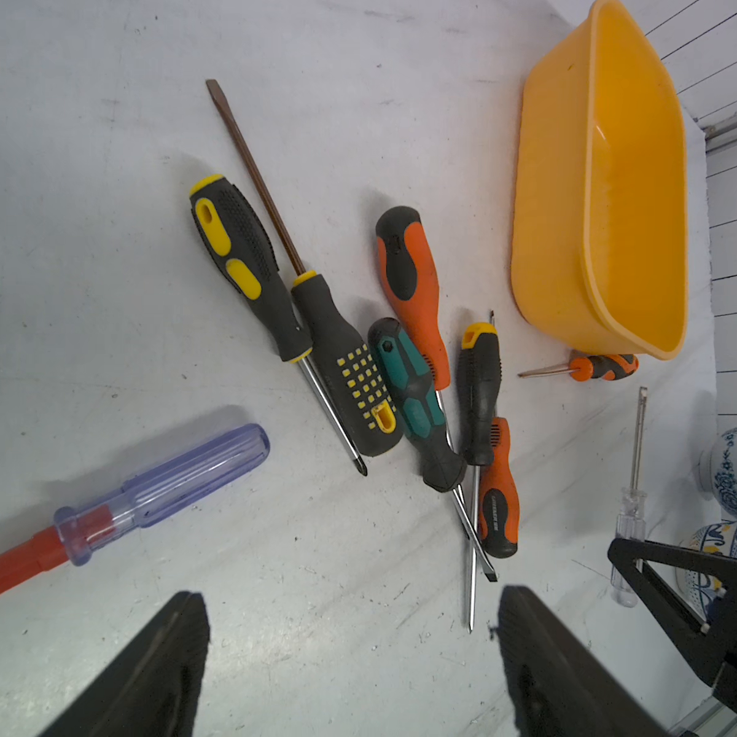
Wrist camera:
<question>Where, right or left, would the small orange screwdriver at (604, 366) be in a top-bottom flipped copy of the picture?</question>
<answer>right</answer>
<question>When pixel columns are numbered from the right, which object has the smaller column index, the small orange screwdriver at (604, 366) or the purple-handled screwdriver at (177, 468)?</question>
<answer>the small orange screwdriver</answer>
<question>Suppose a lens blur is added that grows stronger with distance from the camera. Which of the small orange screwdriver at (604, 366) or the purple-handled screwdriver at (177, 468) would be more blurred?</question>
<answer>the small orange screwdriver</answer>
